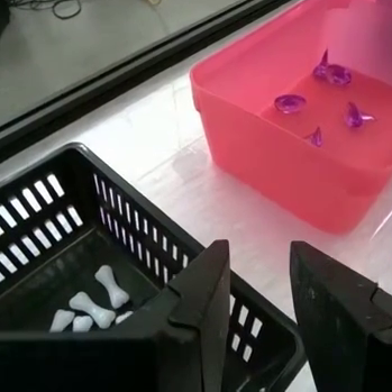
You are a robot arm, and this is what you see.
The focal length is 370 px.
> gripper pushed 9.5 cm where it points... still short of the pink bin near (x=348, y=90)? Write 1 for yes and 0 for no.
1
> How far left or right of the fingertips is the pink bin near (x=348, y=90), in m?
0.090 m right.
